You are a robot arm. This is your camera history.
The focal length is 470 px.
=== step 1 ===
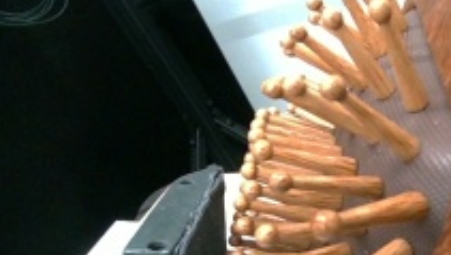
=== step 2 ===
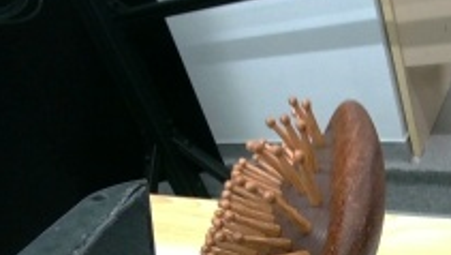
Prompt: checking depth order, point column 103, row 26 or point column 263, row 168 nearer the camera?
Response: Point column 263, row 168.

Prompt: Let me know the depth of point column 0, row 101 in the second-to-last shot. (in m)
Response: 1.30 m.

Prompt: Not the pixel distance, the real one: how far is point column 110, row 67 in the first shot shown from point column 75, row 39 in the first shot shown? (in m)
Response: 0.12 m.

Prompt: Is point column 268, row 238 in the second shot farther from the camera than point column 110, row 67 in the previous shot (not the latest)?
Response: No.

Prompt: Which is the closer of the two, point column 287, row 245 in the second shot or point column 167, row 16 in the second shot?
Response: Point column 287, row 245 in the second shot.

